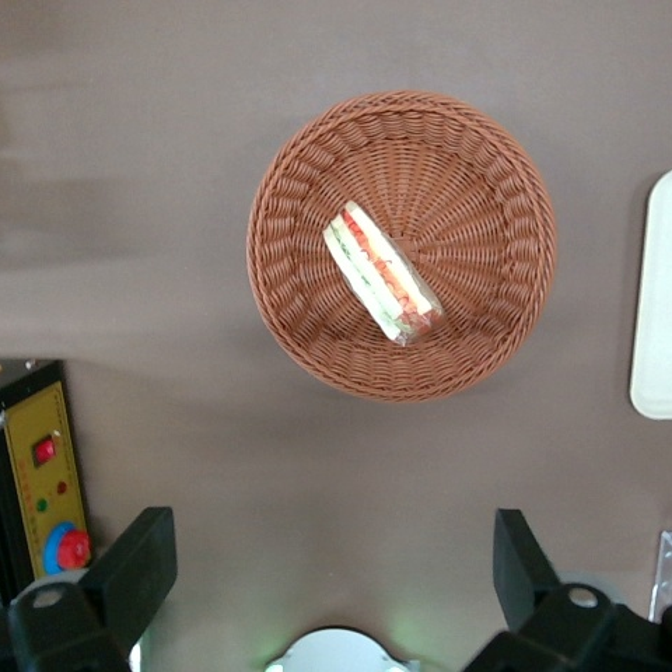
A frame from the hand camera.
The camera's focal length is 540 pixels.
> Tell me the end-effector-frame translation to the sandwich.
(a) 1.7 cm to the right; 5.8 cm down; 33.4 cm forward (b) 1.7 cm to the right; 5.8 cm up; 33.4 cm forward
(b) 1.7 cm to the right; 5.8 cm up; 33.4 cm forward
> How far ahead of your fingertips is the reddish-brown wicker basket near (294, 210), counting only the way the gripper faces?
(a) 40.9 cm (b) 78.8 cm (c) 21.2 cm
(a) 40.9 cm
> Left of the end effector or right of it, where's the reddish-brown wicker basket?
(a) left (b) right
(a) left
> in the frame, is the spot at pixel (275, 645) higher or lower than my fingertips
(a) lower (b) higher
(a) lower
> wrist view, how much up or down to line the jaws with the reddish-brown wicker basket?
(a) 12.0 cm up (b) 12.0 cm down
(a) 12.0 cm up
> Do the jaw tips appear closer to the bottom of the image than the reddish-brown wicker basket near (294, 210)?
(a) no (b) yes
(b) yes
